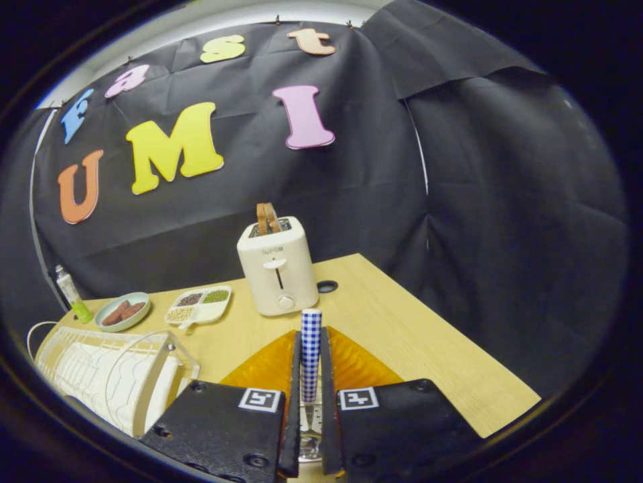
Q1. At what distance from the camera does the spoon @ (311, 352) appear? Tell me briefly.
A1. Roughly 11.3 centimetres from the viewpoint.

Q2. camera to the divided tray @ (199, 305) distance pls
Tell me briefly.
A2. Depth: 40.9 centimetres.

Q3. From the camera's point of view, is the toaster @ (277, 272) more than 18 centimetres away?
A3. Yes.

